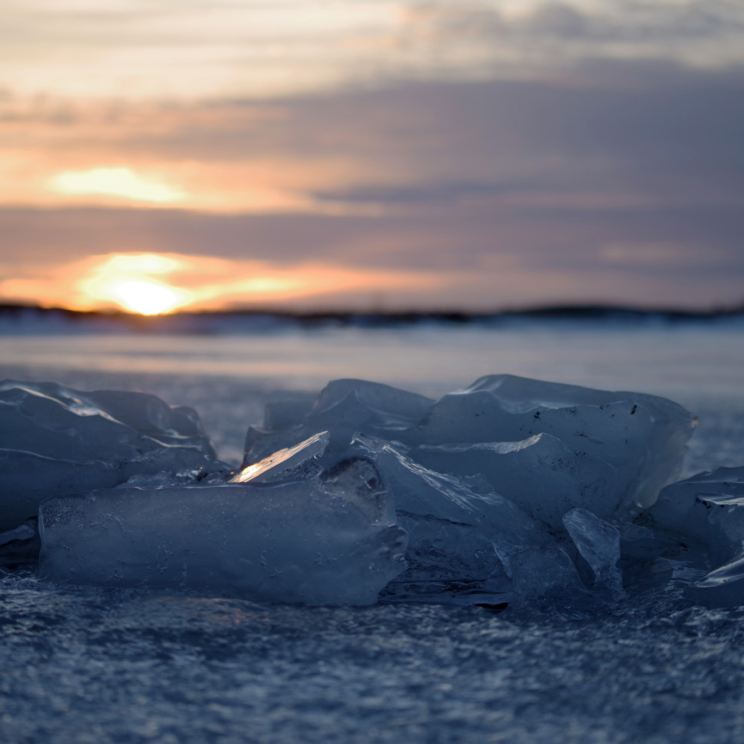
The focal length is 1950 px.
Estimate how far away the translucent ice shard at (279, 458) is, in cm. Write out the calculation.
Endpoints: (230, 482), (328, 432)
Physical size: about 8.7 cm
Size in the image = sqrt((328 - 230)^2 + (482 - 432)^2) = 110 px
Distance = focal length * physical size / size in the image = 1950 * 8.7 / 110 = 154.2 cm
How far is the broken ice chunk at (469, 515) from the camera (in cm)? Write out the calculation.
Endpoints: (379, 594), (589, 594)
Physical size: about 16.0 cm
Size in the image = 589 - 379 = 210 px
Distance = focal length * physical size / size in the image = 1950 * 16.0 / 210 = 148.6 cm
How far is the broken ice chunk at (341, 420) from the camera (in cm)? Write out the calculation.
Endpoints: (244, 454), (434, 400)
Physical size: about 17.6 cm
Size in the image = sqrt((434 - 244)^2 + (454 - 400)^2) = 198 px
Distance = focal length * physical size / size in the image = 1950 * 17.6 / 198 = 173.3 cm
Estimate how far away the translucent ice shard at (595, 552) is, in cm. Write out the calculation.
Endpoints: (574, 508), (619, 600)
Physical size: about 7.8 cm
Size in the image = sqrt((619 - 574)^2 + (600 - 508)^2) = 102 px
Distance = focal length * physical size / size in the image = 1950 * 7.8 / 102 = 149.1 cm
